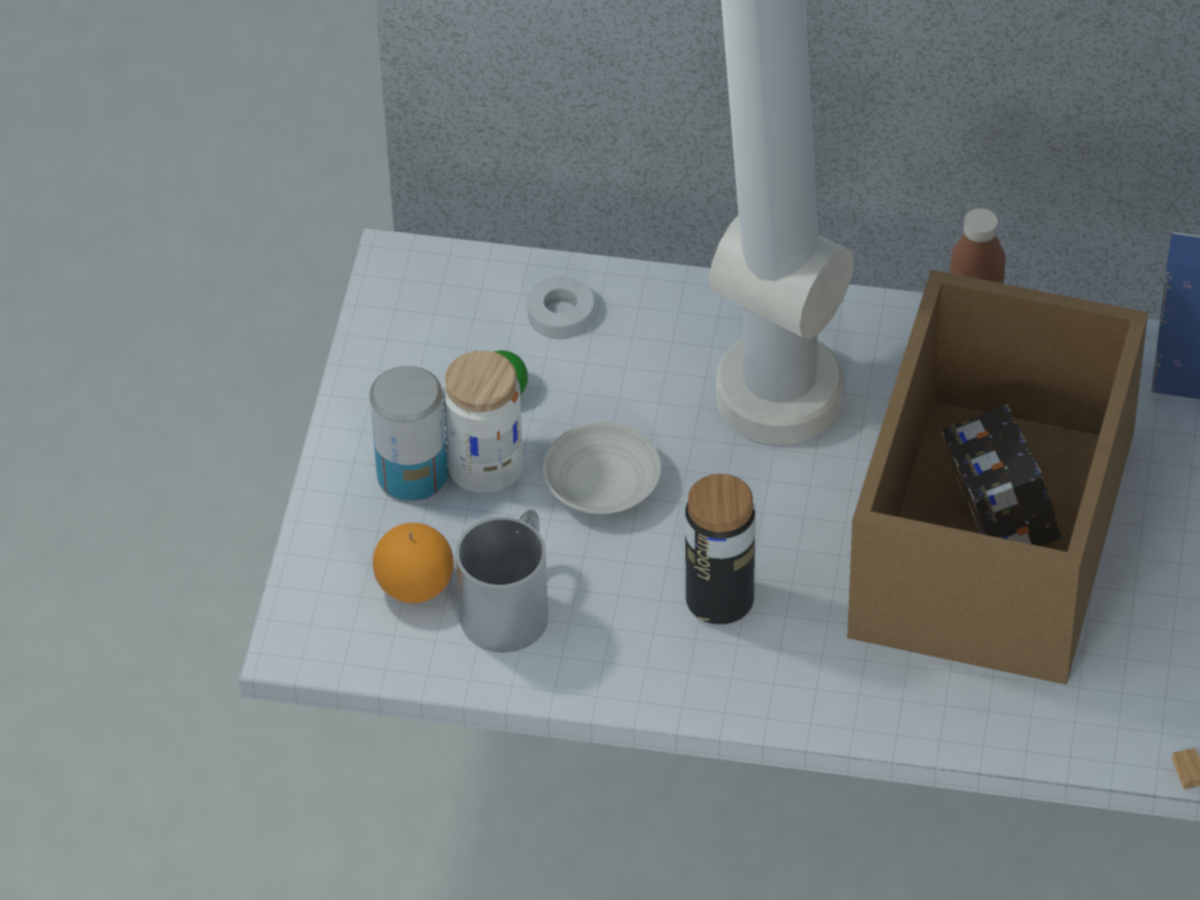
[INFO] distance camera to the mug at (503, 583): 4.0 meters
[INFO] distance from camera to the can at (409, 433): 4.0 meters
[INFO] estimated depth of the jar at (720, 549): 3.9 meters
[INFO] farther of point (73, 892) and point (873, 558): point (73, 892)
[INFO] viewer distance to point (74, 231): 5.1 meters
[INFO] depth at point (299, 600): 4.0 meters
